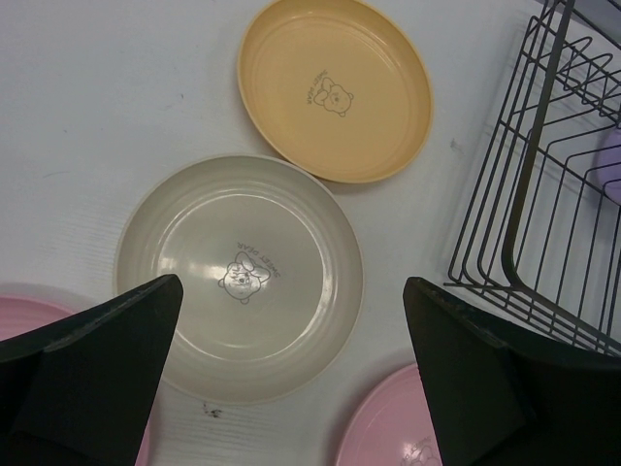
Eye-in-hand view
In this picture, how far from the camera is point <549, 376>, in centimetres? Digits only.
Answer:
6.1
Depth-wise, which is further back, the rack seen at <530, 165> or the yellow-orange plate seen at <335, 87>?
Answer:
yellow-orange plate
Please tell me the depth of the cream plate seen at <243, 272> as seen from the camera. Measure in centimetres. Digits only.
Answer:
31.8
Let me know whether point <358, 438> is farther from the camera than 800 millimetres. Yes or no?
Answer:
No
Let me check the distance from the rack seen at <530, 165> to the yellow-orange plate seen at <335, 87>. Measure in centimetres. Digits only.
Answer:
19.4
